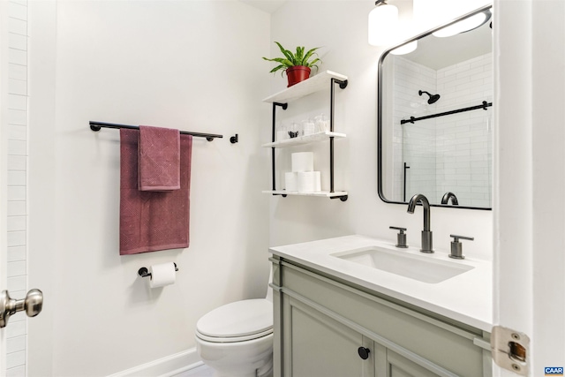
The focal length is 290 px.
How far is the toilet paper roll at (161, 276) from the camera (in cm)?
168.7
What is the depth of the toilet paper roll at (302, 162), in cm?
167.3
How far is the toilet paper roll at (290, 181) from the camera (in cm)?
172.7
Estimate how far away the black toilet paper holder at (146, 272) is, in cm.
169.2
